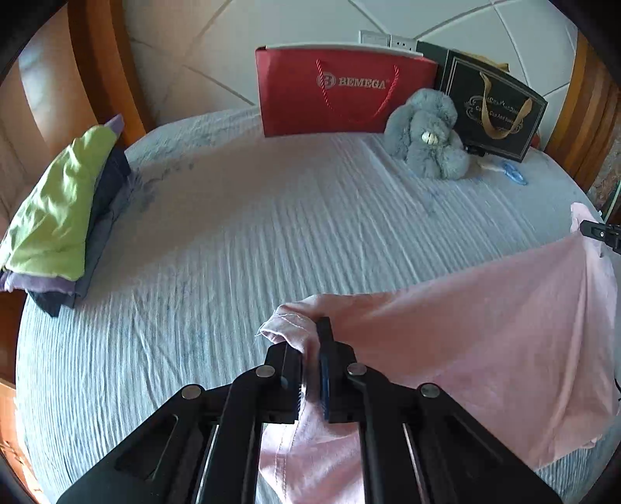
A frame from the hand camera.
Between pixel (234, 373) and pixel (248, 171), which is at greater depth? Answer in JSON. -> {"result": "pixel (248, 171)"}
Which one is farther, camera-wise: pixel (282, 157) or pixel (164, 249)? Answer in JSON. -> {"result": "pixel (282, 157)"}
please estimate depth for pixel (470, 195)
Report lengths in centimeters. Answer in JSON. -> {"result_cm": 26.4}
